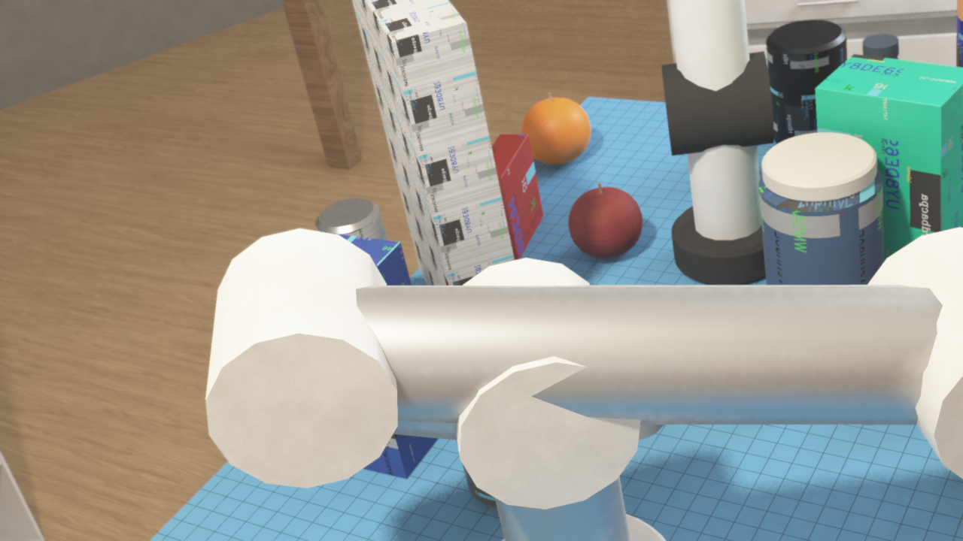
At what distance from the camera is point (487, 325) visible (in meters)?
0.656

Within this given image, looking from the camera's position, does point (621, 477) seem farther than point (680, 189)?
No

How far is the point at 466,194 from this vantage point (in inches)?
37.75

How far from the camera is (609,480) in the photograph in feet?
2.268

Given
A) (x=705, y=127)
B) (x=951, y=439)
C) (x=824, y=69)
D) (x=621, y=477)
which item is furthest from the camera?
(x=824, y=69)

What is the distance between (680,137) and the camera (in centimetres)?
102.7

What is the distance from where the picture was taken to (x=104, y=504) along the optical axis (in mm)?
2307

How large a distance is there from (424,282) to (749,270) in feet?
0.971

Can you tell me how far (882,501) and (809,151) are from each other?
0.868ft

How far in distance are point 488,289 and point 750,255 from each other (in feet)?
1.474

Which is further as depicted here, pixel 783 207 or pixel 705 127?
pixel 705 127

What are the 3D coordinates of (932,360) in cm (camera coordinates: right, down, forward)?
(22.6, 4.5, 64.7)

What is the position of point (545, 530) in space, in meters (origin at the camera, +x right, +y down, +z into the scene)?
(0.036, 0.147, 0.728)

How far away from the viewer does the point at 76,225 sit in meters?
3.277

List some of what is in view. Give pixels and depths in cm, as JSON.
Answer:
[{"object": "box", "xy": [436, 135], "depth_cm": 93.0}]

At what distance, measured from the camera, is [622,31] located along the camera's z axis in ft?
12.084

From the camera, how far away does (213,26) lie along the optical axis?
4.304 metres

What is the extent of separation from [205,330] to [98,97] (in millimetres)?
1552
